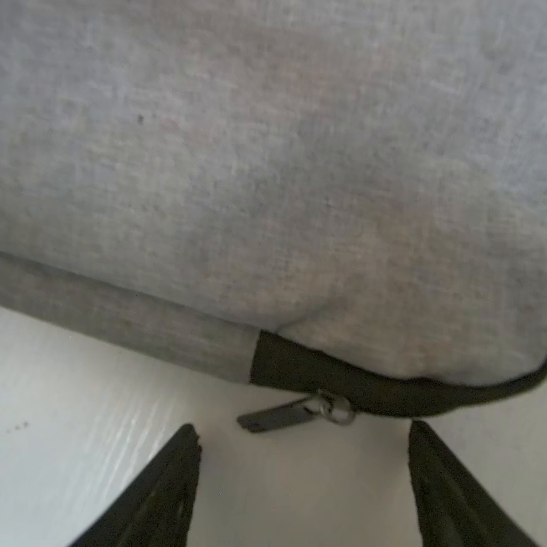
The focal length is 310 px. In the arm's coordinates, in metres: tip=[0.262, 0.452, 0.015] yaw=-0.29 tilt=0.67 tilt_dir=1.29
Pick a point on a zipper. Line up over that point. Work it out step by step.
Zipper: pixel (325, 405)
Spot straight below the gripper: (292, 433)
Offset right in the picture: about 0.010 m
Offset up in the picture: about 0.012 m
Picture right, in the arm's axes = (cos(yaw), sin(yaw)) = (cos(-0.29), sin(-0.29)) = (0.958, -0.286)
Picture up, in the arm's axes = (-sin(yaw), cos(yaw)) = (0.286, 0.958)
Move = offset right * picture right + offset up * picture up = 0.010 * (0.958, -0.286) + 0.012 * (0.286, 0.958) = (0.013, 0.009) m
New position = tip + move = (0.262, 0.452) + (0.013, 0.009) = (0.275, 0.461) m
Length of the move = sqrt(0.013^2 + 0.009^2) = 0.016 m
Lined up before the move (within 0.02 m)? 0.016 < 0.02, so yes
